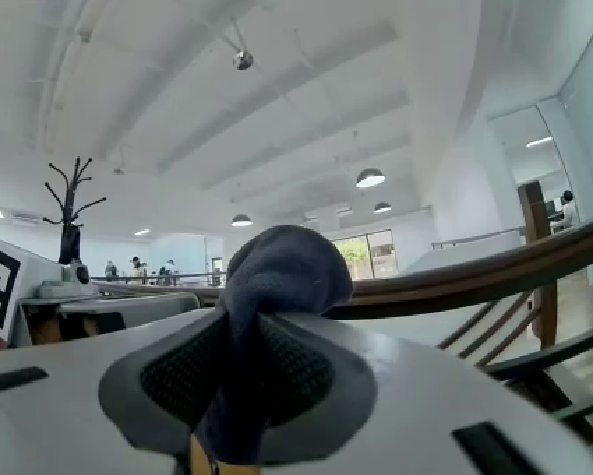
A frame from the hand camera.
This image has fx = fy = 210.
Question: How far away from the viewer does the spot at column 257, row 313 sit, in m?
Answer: ~0.103 meters.

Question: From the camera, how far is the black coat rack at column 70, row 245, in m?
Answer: ~0.705 meters.

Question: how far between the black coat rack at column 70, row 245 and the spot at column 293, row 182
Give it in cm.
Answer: ~582.7 centimeters.

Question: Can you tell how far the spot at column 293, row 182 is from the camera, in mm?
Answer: ~6168 millimeters.

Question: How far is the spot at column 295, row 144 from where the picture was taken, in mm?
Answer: ~4730 millimeters.

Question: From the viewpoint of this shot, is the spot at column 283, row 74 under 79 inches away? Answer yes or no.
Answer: No.

